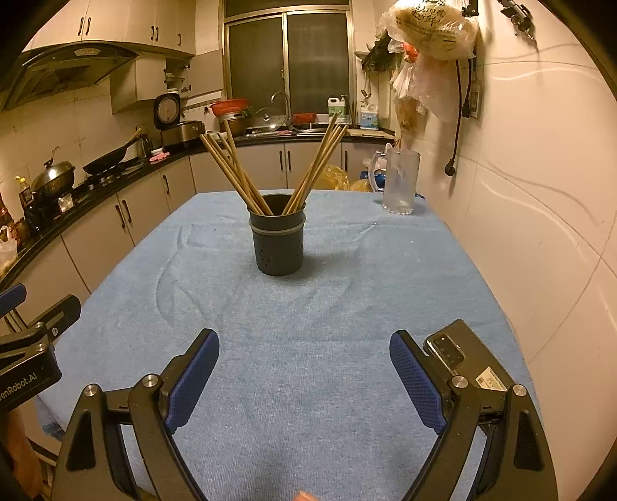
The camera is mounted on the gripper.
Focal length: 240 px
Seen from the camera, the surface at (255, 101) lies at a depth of 67.6 in.
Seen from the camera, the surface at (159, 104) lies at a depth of 47.9 in.
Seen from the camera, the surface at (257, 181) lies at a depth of 61.6 in.
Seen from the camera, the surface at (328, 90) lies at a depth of 64.1 in.
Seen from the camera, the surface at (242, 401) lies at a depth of 7.8 in.
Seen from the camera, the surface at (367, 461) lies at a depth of 5.7 in.
